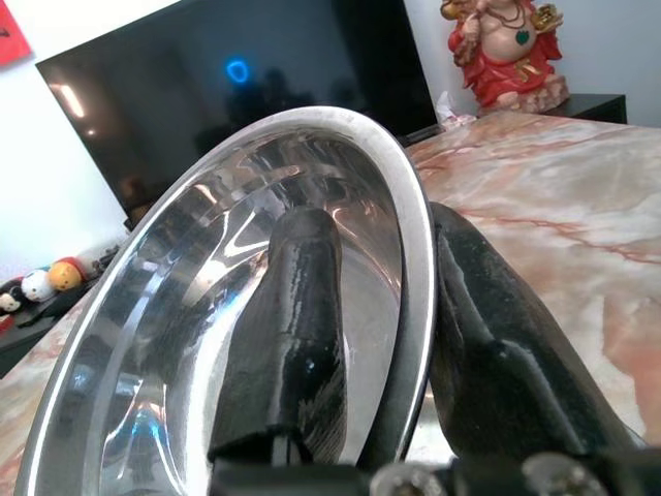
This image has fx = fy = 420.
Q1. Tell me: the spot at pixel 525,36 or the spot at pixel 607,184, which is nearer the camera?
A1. Of the spot at pixel 525,36 and the spot at pixel 607,184, the camera is closer to the spot at pixel 607,184.

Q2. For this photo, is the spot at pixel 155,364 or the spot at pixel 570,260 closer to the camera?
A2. Comparing the spot at pixel 155,364 with the spot at pixel 570,260, the nearer to the camera is the spot at pixel 155,364.

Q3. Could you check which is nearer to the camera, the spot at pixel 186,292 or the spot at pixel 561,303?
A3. The spot at pixel 186,292 and the spot at pixel 561,303 differ in depth, and the closer of them is the spot at pixel 186,292.

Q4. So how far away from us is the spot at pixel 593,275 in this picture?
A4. From the viewpoint of this photo, the spot at pixel 593,275 is 28.8 cm away.

